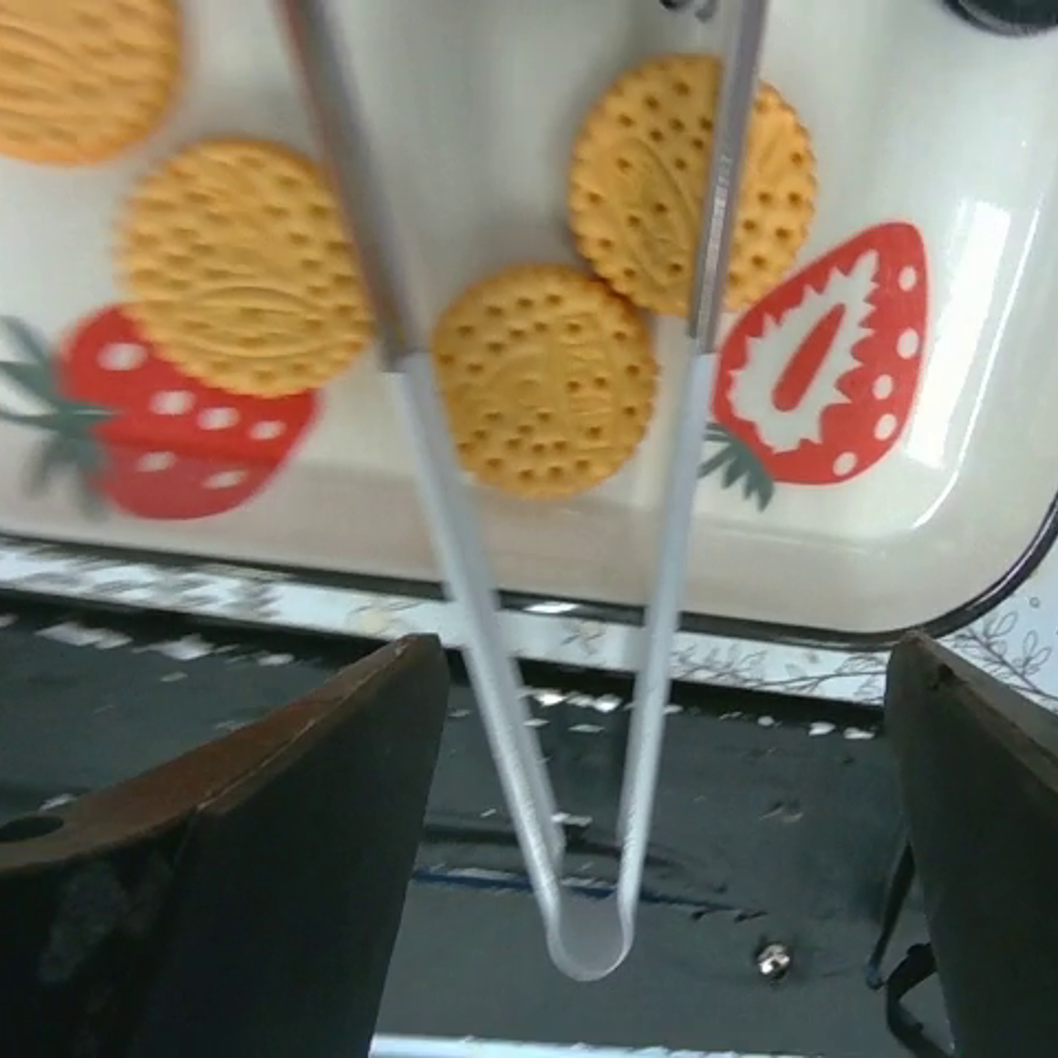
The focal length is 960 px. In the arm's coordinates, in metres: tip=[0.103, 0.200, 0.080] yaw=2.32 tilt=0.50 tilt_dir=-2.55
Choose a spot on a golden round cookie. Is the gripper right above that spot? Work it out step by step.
Golden round cookie: pixel (45, 76)
Where the gripper would land: (638, 502)
Gap right in the picture: about -0.103 m
Gap up in the picture: about 0.088 m
Picture right, in the arm's axes = (cos(yaw), sin(yaw)) = (cos(2.32), sin(2.32)) = (-0.681, 0.732)
Picture up, in the arm's axes = (-sin(yaw), cos(yaw)) = (-0.732, -0.681)
Move = gap right * picture right + gap up * picture up = -0.103 * (-0.681, 0.732) + 0.088 * (-0.732, -0.681) = (0.006, -0.135) m
Goal = tip + move = (0.103, 0.200) + (0.006, -0.135) = (0.109, 0.065) m
Length of the move = sqrt(0.006^2 + (-0.135)^2) = 0.135 m
Lined up (within 0.02 m)? 0.135 >= 0.02, so no
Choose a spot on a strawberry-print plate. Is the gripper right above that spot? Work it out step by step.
Strawberry-print plate: pixel (922, 358)
Where the gripper would land: (638, 502)
Gap right in the picture: about 0.064 m
Gap up in the picture: about 0.032 m
Picture right, in the arm's axes = (cos(yaw), sin(yaw)) = (cos(2.32), sin(2.32)) = (-0.681, 0.732)
Picture up, in the arm's axes = (-sin(yaw), cos(yaw)) = (-0.732, -0.681)
Move = gap right * picture right + gap up * picture up = 0.064 * (-0.681, 0.732) + 0.032 * (-0.732, -0.681) = (-0.067, 0.025) m
Goal = tip + move = (0.103, 0.200) + (-0.067, 0.025) = (0.036, 0.225) m
Length of the move = sqrt((-0.067)^2 + 0.025^2) = 0.072 m
Lined up (within 0.02 m)? 0.072 >= 0.02, so no
